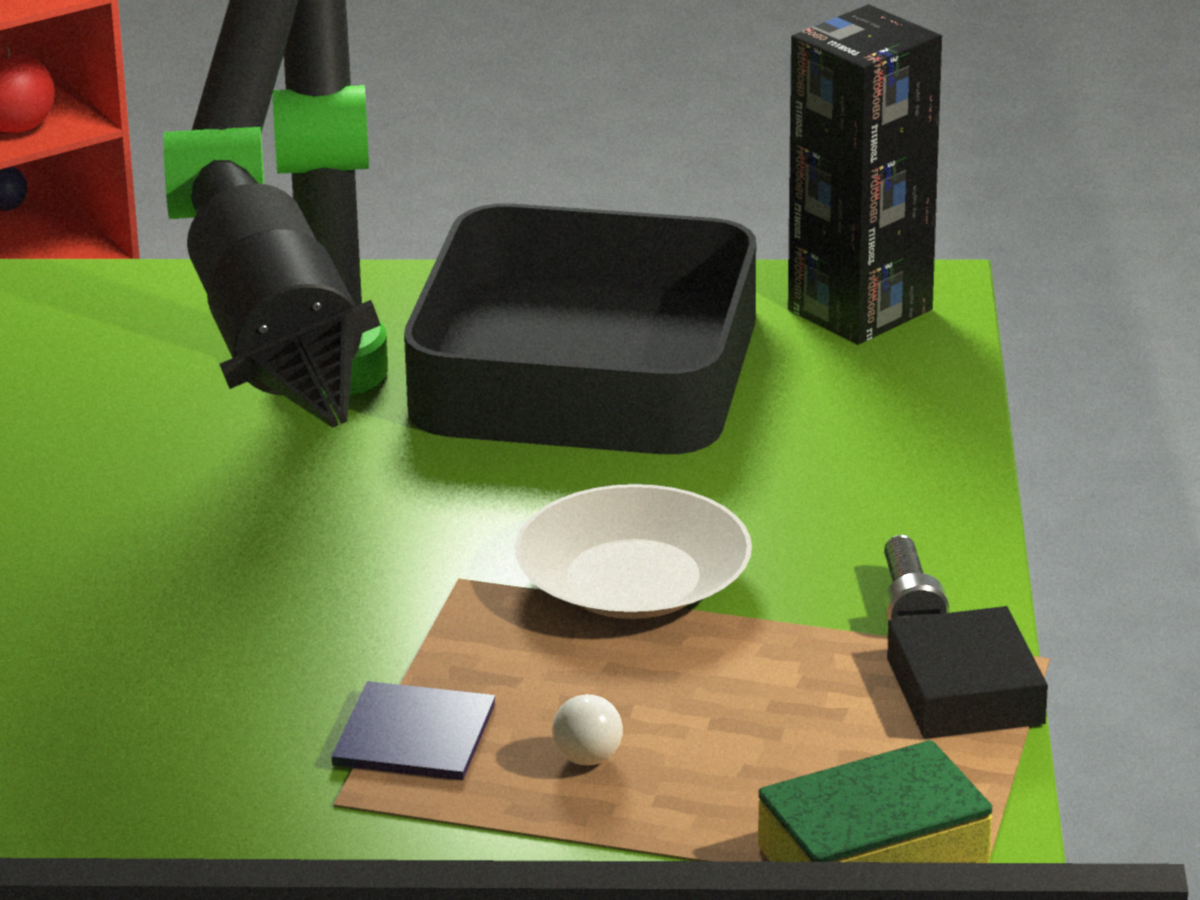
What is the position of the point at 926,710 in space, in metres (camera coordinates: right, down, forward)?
(0.189, 0.151, 2.251)

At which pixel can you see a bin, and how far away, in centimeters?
(582,329), 268.6 centimeters

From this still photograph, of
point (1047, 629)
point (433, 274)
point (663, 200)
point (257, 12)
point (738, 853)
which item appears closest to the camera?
point (738, 853)

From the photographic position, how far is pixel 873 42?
2591mm

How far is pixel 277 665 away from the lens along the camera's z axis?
2.34 meters

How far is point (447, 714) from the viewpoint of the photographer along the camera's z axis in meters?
2.28

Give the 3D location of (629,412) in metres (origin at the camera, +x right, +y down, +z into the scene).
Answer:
(0.019, -0.024, 2.534)

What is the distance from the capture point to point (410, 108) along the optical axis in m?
4.43

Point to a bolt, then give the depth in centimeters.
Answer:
(910,583), 233.7 centimeters

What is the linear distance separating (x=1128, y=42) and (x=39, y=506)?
92.02 inches

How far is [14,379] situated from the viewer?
8.674 feet

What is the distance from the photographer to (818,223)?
2652 millimetres

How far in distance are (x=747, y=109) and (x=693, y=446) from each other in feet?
6.29

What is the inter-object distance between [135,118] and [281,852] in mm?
2349

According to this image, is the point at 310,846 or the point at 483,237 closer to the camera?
the point at 310,846

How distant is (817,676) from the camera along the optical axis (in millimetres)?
2320

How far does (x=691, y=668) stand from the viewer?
2.33 metres

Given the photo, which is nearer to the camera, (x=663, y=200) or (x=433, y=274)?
(x=433, y=274)

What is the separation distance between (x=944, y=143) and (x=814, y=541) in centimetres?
194.5
